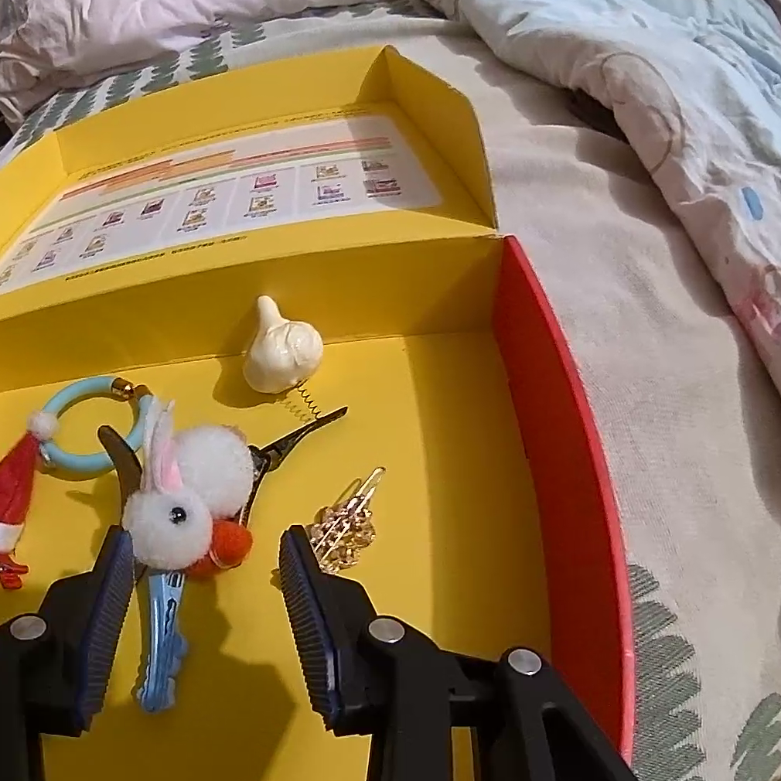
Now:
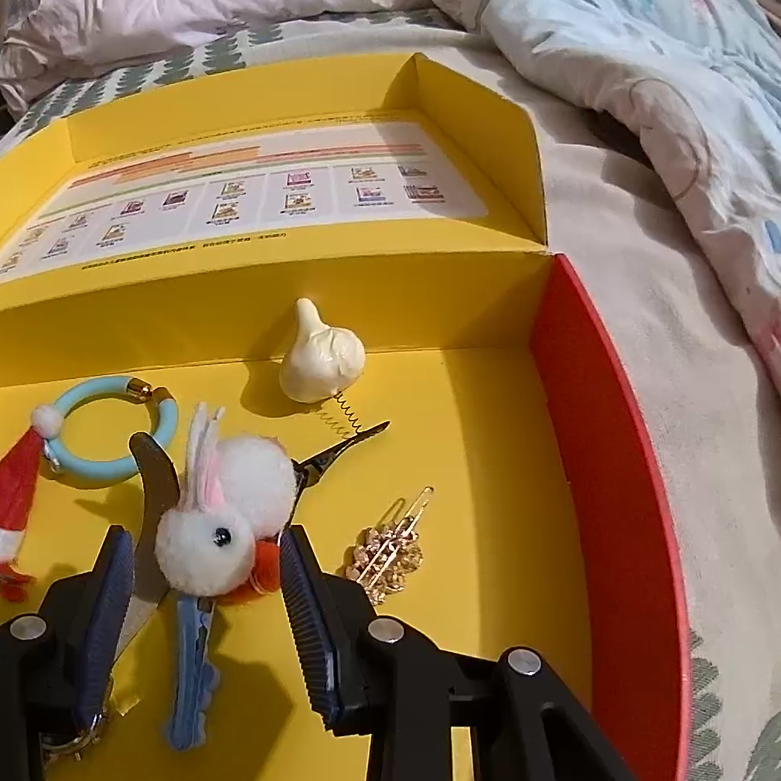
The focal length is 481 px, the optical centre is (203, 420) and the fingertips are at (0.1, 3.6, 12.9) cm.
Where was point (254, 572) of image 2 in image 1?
[212, 547]
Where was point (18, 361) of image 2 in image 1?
[14, 367]
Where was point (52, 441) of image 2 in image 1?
[46, 443]
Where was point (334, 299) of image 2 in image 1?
[294, 295]
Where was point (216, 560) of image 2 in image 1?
[174, 535]
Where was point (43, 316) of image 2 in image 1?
[33, 325]
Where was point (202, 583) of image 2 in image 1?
[162, 557]
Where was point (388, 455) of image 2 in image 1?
[345, 439]
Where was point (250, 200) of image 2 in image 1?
[219, 205]
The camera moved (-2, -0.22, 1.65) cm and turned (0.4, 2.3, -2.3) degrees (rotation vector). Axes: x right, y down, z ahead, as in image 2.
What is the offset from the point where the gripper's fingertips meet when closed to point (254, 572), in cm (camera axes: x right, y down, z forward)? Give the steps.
Same point in image 1: (212, 547)
Lens distortion: small
Corrected for the turn = (212, 547) rotated by (-0.4, -2.3, 2.3) degrees = (188, 551)
Shift in x = 188 − 254 = -66 px
Pixels from centre = 188 − 203 = -15 px
Depth = (focal length × move right − pixels from centre × move ahead) ÷ shift = (481 × (-2) − (-15) × 1.65) ÷ (-66) = (-962 − (-24.75)) ÷ (-66) = -937.25 ÷ (-66) = 14.2 cm
Right of the camera ≈ 1.6 cm
Down from the camera ≈ 4.7 cm
Offset = (right, down, depth) − fingertips = (1.6, 4.7, 14.2) − (0.1, 3.6, 12.9) = (1.5, 1.1, 1.3) cm
Between the fingers? maybe
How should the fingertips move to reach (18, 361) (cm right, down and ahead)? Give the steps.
Same point in image 1: (14, 367)
Lens distortion: small
Corrected for the turn = (14, 367) rotated by (-0.4, -2.3, 2.3) degrees = (-6, 361)
Shift in x = -6 − 18 = -24 px
Pixels from centre = -6 − 203 = -209 px
Depth = (focal length × move right − pixels from centre × move ahead) ÷ shift = (481 × (-2) − (-209) × 1.65) ÷ (-24) = (-962 − (-344.85)) ÷ (-24) = -617.15 ÷ (-24) = 25.7 cm
Right of the camera ≈ -10.5 cm
Down from the camera ≈ -3.3 cm
Offset = (right, down, depth) − fingertips = (-10.5, -3.3, 25.7) − (0.1, 3.6, 12.9) = (-10.6, -6.9, 12.8) cm
Between the fingers? no
